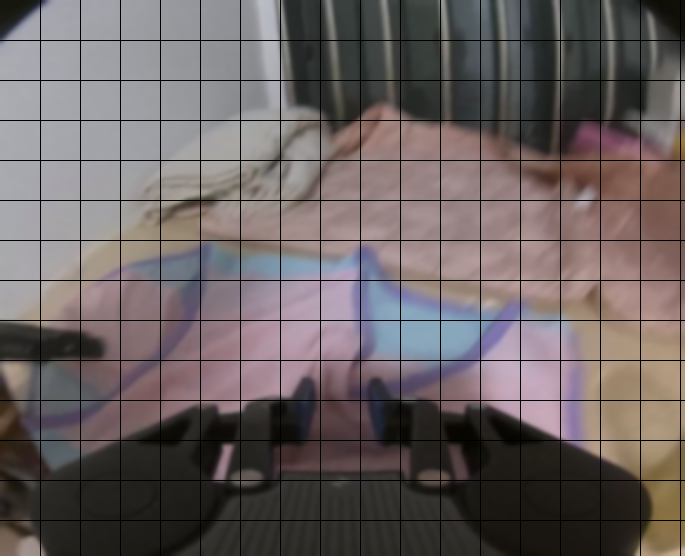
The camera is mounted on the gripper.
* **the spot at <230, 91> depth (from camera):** 0.648 metres
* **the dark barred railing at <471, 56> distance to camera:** 0.515 metres
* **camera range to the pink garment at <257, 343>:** 0.226 metres
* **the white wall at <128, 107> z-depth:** 0.416 metres
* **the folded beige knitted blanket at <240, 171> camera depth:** 0.407 metres
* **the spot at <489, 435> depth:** 0.068 metres
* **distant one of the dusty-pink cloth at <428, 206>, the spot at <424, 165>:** The spot at <424, 165>
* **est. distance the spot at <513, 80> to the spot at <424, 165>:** 0.340 metres
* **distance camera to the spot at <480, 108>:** 0.594 metres
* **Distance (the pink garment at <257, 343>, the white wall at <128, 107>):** 0.572 metres
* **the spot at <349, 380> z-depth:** 0.190 metres
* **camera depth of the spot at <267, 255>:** 0.336 metres
